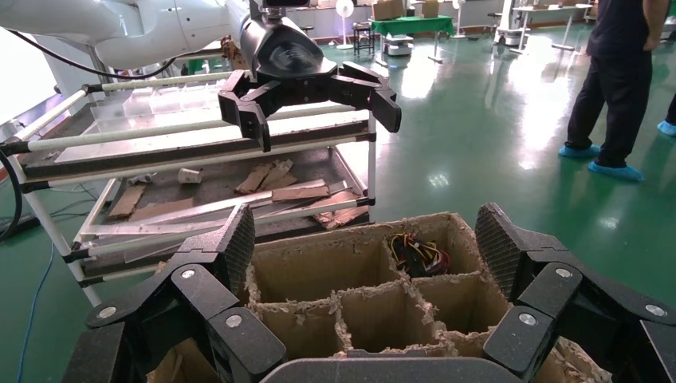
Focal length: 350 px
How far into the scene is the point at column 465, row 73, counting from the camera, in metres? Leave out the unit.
4.744
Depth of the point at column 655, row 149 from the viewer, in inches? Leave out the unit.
105.2
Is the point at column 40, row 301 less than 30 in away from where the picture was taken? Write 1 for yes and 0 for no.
0
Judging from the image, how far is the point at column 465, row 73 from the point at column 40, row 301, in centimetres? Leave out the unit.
491.6
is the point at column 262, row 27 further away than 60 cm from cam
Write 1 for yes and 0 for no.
0
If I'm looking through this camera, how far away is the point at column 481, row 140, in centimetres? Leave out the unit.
296.2
